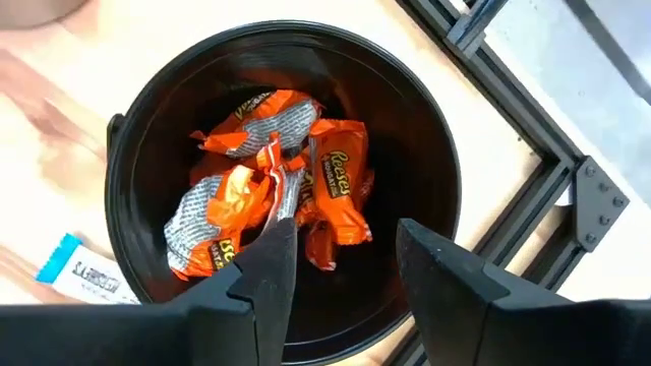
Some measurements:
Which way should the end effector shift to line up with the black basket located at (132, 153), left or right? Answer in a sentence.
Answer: Horizontally, the black basket located at (132, 153) is offset from the gripper to the left.
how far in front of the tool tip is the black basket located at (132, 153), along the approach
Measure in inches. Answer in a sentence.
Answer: Depth-wise, along the approach, the black basket located at (132, 153) lies in front of the fingers by 1.2 in.
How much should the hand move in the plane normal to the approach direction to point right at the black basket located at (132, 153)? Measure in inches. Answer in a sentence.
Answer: To center the black basket located at (132, 153) on the tool axis, the gripper moves 3.4 in left and 0.8 in up.
